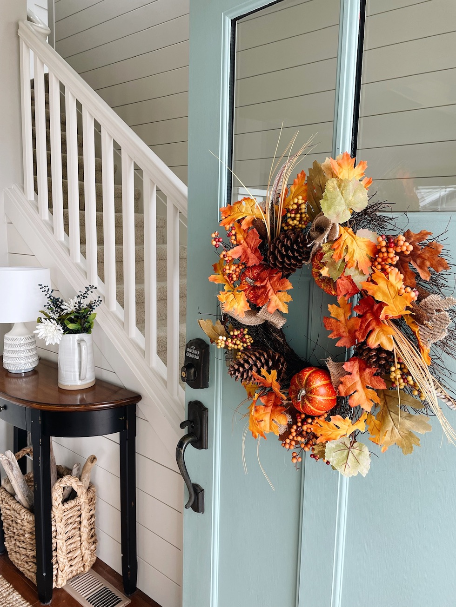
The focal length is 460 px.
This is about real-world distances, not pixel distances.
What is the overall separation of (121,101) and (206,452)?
287 centimetres

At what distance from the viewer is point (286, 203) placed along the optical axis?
0.84m

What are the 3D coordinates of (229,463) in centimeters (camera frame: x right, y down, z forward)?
(0, 40, 116)

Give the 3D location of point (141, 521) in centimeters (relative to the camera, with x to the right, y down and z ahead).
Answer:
(-35, 88, 185)

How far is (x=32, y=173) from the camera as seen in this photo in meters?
2.18

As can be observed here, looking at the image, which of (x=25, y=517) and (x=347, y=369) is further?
(x=25, y=517)

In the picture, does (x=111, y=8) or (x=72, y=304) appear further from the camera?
(x=111, y=8)

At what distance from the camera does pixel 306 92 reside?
90 cm

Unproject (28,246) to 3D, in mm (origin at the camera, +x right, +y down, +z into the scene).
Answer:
(-946, -271, 2184)

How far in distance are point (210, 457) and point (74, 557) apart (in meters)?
1.19

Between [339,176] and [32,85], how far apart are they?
3.22 meters

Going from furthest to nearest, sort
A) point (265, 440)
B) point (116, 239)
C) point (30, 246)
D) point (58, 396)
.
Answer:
point (116, 239) → point (30, 246) → point (58, 396) → point (265, 440)

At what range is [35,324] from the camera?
7.43 ft

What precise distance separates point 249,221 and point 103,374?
1.27 m

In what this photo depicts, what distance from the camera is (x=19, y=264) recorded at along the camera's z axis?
2.26 metres

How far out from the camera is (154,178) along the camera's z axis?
159cm

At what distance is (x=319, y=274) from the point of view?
0.83m

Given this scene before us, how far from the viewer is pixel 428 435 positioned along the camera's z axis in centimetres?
81

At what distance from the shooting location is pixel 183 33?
284 cm

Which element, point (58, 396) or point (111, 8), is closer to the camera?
point (58, 396)

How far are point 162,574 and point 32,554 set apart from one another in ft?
1.91

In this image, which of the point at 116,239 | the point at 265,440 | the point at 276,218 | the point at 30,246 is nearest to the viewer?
the point at 276,218

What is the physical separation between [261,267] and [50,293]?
1167 mm
